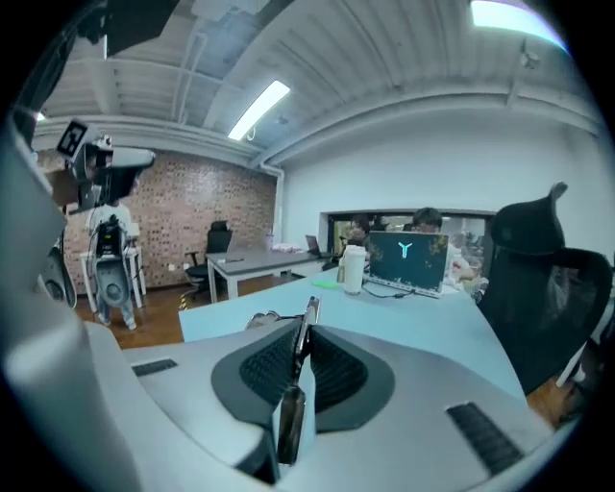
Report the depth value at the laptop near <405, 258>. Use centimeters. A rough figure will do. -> It's roughly 57 centimeters from the lens.
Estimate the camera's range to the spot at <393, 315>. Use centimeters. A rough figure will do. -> Roughly 39 centimeters from the viewpoint.
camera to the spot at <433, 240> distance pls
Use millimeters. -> I'd estimate 478 millimeters.
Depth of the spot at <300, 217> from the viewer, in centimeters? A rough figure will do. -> Roughly 277 centimeters from the viewpoint.
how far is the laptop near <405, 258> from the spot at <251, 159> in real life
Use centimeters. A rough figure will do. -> It comes to 311 centimeters.
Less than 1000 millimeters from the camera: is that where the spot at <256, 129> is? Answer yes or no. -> no
